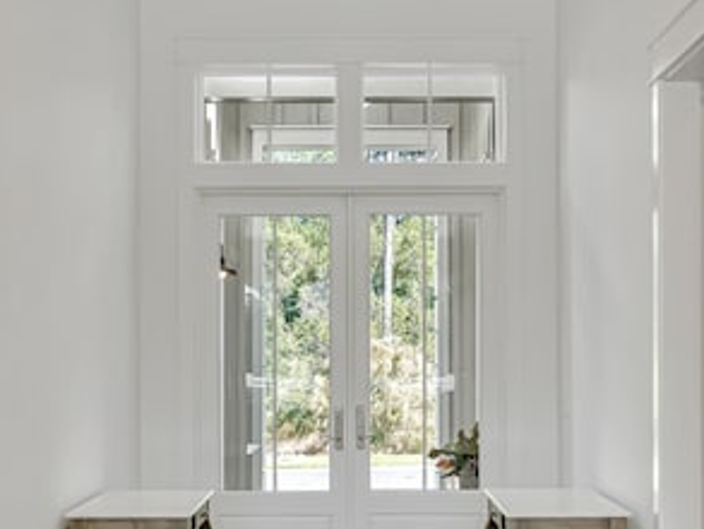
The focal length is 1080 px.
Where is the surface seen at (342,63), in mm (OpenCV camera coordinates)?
(-50, -1017, 5613)

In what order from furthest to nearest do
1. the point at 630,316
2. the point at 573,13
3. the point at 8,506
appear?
the point at 573,13 → the point at 630,316 → the point at 8,506

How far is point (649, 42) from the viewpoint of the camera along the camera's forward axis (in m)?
3.90

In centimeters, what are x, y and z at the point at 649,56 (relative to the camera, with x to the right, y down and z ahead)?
(104, -72, 387)

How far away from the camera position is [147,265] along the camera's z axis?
5455 millimetres

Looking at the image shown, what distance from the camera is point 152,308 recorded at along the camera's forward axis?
5437 millimetres

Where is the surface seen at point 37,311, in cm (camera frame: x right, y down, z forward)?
(-106, 16, 361)

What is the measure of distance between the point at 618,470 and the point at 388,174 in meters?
2.04

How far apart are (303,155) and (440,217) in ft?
2.55

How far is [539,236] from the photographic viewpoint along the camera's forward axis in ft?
18.1

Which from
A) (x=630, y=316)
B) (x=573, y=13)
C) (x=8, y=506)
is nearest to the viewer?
(x=8, y=506)

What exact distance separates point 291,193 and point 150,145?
76 cm

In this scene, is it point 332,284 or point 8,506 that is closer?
point 8,506

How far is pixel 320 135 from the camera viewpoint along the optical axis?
18.5 ft

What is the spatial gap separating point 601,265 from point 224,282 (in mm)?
1981

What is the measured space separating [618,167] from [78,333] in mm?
2225

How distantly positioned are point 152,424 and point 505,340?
6.04 ft

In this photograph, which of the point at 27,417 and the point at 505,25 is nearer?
the point at 27,417

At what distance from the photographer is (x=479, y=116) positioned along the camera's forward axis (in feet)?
18.7

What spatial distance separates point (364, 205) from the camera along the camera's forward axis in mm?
5620

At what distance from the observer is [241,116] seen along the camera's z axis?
18.5 feet

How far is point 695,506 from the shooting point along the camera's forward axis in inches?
144
